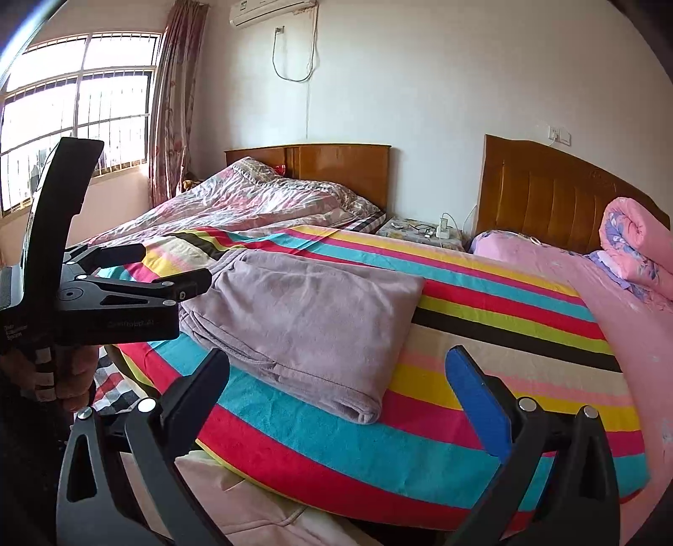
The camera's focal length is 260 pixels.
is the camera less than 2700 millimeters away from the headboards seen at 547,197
yes
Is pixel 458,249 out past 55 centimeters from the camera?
yes
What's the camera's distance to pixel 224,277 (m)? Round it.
0.37 meters
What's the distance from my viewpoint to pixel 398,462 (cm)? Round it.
18 centimeters
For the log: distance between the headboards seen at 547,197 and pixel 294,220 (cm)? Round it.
147 centimeters
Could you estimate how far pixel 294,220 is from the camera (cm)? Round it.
127 centimeters
